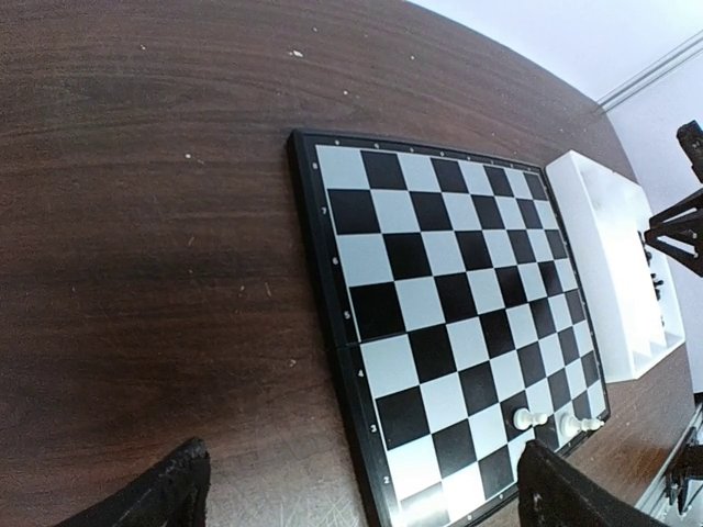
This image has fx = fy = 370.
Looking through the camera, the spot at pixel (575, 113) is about 54 centimetres away.
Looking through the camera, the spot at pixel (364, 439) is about 19 centimetres away.
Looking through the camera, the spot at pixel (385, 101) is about 30 centimetres away.
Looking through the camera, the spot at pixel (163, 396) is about 16 centimetres away.
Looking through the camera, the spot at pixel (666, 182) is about 60 centimetres away.
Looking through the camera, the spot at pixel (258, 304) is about 20 centimetres away.
